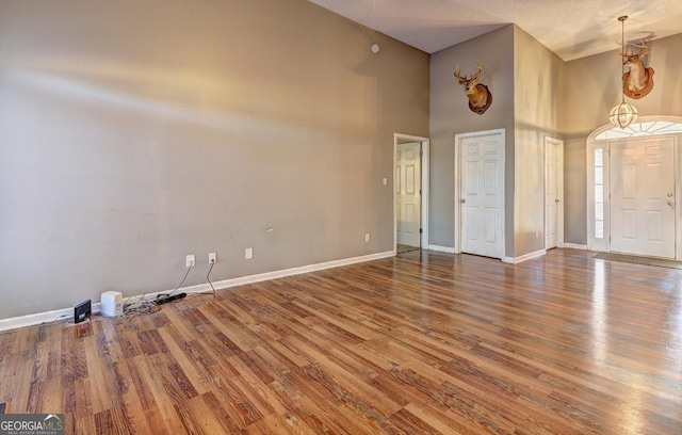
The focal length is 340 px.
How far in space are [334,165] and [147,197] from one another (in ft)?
8.12

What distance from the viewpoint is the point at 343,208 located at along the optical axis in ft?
17.0

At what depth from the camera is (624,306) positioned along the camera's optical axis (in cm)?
334

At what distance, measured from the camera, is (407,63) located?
5.97 metres

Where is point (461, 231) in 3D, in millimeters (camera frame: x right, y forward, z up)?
(2151, 6098, -256)

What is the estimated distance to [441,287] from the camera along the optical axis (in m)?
4.05

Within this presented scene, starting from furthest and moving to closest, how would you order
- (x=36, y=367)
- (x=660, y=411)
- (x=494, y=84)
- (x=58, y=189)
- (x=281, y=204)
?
(x=494, y=84), (x=281, y=204), (x=58, y=189), (x=36, y=367), (x=660, y=411)

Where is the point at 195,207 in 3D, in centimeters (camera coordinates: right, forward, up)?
(-162, 382, 11)

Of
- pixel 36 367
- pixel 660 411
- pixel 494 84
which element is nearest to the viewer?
pixel 660 411

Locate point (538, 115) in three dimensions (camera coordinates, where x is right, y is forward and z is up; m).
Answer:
(3.34, 5.80, 1.72)

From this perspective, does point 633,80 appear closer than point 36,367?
No

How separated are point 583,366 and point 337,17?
497 centimetres

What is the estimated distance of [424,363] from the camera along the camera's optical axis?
2283 millimetres

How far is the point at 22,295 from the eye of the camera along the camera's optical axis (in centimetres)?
296

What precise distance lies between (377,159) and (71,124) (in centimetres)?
394

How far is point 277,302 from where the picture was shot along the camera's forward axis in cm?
356

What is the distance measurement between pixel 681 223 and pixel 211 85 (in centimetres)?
715

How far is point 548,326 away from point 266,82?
3982 mm

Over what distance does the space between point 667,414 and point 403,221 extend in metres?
5.38

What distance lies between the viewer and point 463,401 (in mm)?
1871

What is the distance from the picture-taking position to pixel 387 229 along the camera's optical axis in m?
5.83

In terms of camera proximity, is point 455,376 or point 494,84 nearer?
point 455,376
